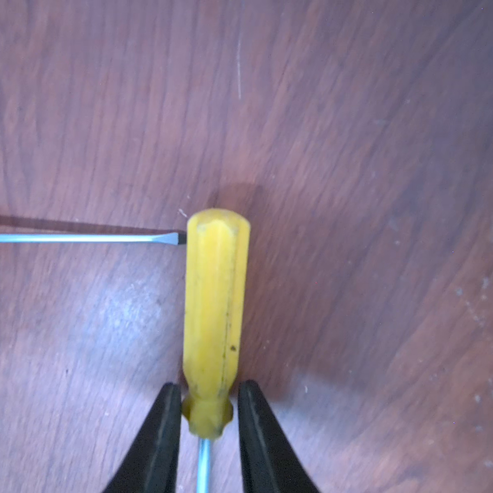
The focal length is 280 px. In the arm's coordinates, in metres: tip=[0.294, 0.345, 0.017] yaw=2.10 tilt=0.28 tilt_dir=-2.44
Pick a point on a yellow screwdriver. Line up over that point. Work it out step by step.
Yellow screwdriver: pixel (218, 230)
Where the gripper would land: (213, 399)
Error right in the picture ≈ 0.001 m
Error up in the picture ≈ 0.056 m
Picture right, in the arm's axes = (cos(yaw), sin(yaw)) = (cos(2.10), sin(2.10)) = (-0.505, 0.863)
Picture up, in the arm's axes = (-sin(yaw), cos(yaw)) = (-0.863, -0.505)
Move = error right · picture right + error up · picture up = 0.001 · (-0.505, 0.863) + 0.056 · (-0.863, -0.505) = (-0.049, -0.027) m
Goal = tip + move = (0.294, 0.345) + (-0.049, -0.027) = (0.245, 0.318) m
Length of the move = √((-0.049)² + (-0.027)²) = 0.056 m
Lined up before the move (within 0.02 m)? 0.056 ≥ 0.02, so no
